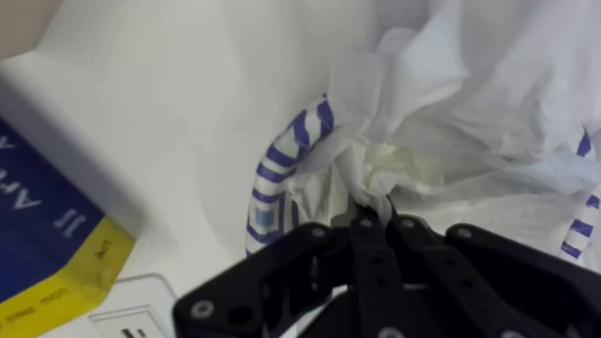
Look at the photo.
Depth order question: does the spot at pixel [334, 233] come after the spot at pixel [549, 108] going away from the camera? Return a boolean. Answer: false
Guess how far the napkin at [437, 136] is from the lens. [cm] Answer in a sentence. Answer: The napkin at [437, 136] lies at roughly 15.3 centimetres from the camera.
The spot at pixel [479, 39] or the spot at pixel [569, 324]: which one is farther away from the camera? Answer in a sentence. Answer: Between the spot at pixel [479, 39] and the spot at pixel [569, 324], the greater distance from the camera belongs to the spot at pixel [479, 39].
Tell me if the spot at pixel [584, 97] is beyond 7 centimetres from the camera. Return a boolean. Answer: true
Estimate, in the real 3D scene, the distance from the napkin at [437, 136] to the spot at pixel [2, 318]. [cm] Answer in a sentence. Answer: The real-world distance between the napkin at [437, 136] and the spot at pixel [2, 318] is approximately 21.0 centimetres.
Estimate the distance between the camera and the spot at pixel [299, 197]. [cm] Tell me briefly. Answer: The spot at pixel [299, 197] sits 16.5 centimetres from the camera.
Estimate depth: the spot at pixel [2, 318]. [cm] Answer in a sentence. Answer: Measured from the camera, the spot at pixel [2, 318] is 15.4 centimetres away.
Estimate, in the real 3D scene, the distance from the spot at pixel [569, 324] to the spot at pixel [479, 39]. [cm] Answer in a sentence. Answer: The 3D distance between the spot at pixel [569, 324] and the spot at pixel [479, 39] comes to 10.7 centimetres.
